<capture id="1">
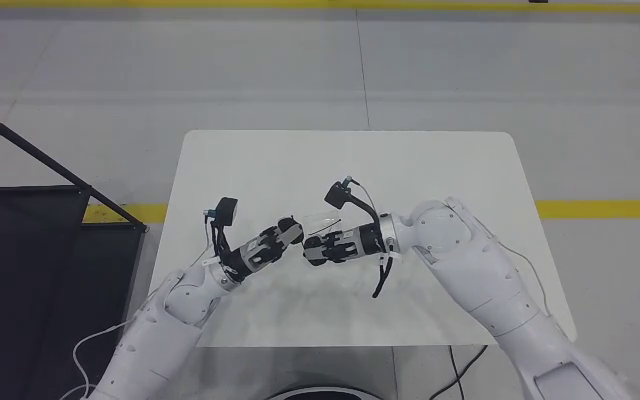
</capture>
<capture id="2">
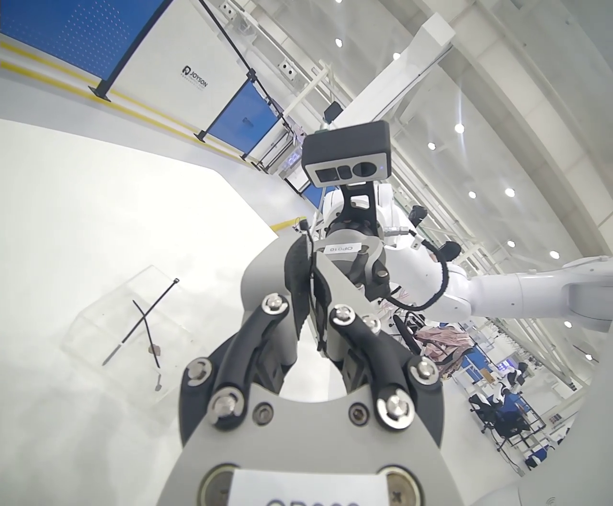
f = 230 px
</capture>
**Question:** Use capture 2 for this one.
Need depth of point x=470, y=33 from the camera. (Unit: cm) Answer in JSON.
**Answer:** {"value_cm": 244}

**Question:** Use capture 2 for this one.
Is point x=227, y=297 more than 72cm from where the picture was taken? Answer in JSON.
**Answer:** {"value": false}

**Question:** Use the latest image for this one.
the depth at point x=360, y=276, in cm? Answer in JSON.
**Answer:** {"value_cm": 18}

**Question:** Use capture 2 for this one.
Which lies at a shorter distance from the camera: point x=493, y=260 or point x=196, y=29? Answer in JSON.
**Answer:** {"value": "point x=196, y=29"}

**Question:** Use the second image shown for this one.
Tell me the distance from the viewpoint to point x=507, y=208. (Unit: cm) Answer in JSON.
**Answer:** {"value_cm": 407}

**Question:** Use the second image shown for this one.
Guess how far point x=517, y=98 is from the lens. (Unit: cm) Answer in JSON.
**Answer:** {"value_cm": 251}

